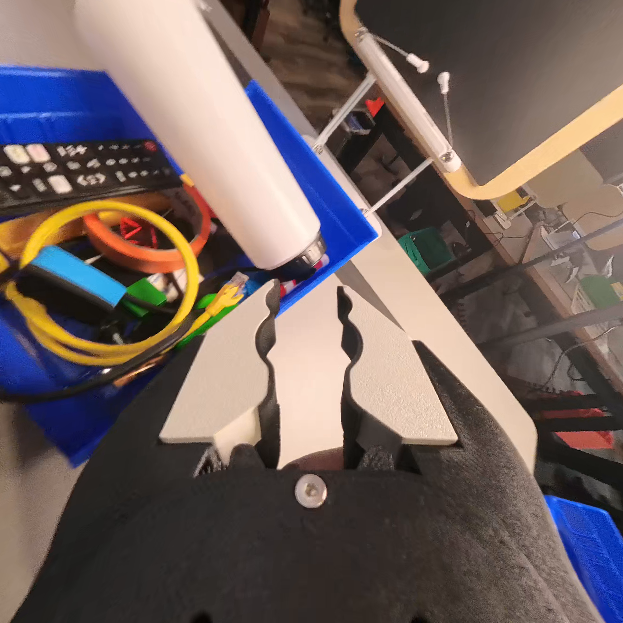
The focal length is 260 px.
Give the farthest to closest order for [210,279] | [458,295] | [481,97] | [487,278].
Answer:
[458,295]
[487,278]
[481,97]
[210,279]

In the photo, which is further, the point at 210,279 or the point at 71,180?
the point at 210,279

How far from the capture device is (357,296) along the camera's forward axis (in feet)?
0.391

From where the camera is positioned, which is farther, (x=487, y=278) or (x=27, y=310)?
(x=487, y=278)

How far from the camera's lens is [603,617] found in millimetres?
399

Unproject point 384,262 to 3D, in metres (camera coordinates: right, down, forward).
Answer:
(0.125, -0.084, 0.447)

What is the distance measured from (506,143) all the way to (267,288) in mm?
345

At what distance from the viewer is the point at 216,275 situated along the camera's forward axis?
0.268 metres

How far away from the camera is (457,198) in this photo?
4.247 feet

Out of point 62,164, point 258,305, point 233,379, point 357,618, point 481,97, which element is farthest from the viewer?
point 481,97

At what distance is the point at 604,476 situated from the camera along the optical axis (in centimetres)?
157.2

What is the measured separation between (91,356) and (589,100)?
49.4cm

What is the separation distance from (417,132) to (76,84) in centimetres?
34.3

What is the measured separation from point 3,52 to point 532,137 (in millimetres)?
546

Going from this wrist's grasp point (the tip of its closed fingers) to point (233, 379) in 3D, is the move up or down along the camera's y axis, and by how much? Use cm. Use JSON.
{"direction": "down", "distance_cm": 3.6}

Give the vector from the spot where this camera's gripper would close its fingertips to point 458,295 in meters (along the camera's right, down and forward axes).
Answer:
(0.856, -0.077, 1.363)

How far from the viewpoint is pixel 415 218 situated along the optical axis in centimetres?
208.8

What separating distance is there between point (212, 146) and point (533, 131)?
1.093 feet

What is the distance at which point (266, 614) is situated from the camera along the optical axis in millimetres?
37

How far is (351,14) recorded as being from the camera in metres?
0.339

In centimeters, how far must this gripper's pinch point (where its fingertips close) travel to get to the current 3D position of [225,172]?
10.9

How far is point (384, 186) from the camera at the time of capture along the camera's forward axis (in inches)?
94.70

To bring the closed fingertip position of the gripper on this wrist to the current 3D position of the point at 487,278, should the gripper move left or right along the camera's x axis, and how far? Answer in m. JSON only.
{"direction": "right", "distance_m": 0.936}

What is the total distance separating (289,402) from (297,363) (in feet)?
0.139

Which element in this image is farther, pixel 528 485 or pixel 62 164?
pixel 62 164

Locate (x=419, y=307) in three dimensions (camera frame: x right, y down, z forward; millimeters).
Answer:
(184, -7, 446)

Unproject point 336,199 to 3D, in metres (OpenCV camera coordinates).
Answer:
(0.027, -0.122, 0.285)
